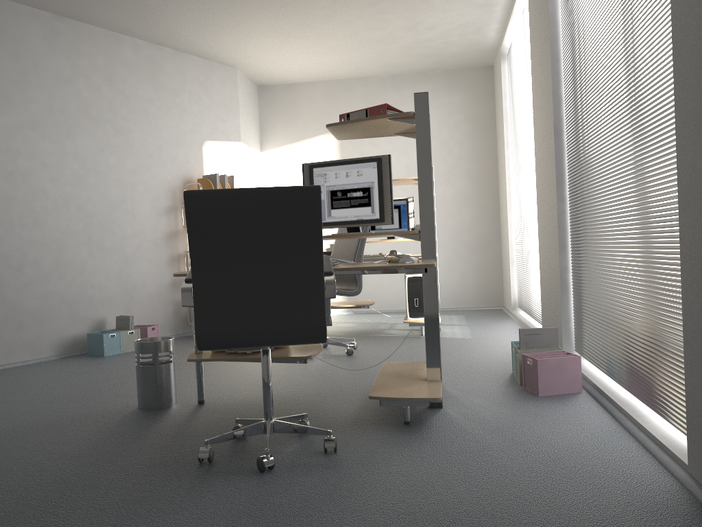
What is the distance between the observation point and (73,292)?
538 cm

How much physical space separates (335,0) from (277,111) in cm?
271

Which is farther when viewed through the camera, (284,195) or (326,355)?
(326,355)

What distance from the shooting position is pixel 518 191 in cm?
625

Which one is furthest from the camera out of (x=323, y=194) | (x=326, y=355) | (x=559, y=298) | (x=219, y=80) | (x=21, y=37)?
(x=219, y=80)

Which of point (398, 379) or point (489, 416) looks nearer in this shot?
point (489, 416)

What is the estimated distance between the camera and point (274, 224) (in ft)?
7.22

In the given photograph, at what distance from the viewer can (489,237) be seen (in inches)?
296

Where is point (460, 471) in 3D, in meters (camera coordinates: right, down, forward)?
(0.39, 0.74, 2.16)

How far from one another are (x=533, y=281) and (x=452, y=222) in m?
2.21

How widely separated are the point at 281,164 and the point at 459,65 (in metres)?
2.54

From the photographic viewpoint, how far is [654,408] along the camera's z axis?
97.6 inches

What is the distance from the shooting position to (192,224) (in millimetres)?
2168

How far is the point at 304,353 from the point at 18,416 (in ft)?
5.21

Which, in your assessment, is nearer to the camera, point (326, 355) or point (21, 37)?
point (326, 355)

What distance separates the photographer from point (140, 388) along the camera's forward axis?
328 centimetres

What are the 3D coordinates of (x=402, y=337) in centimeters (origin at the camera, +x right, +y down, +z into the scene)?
(46, 67, 546)

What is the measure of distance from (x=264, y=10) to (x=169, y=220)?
7.45 feet

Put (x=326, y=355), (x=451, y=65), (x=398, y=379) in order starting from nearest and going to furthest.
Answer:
(x=398, y=379) → (x=326, y=355) → (x=451, y=65)

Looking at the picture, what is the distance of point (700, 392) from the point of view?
1.85m

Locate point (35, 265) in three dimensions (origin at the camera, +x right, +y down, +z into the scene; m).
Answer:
(-2.65, 0.02, 5.11)

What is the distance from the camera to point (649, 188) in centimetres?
241

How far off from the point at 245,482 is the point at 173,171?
4717mm
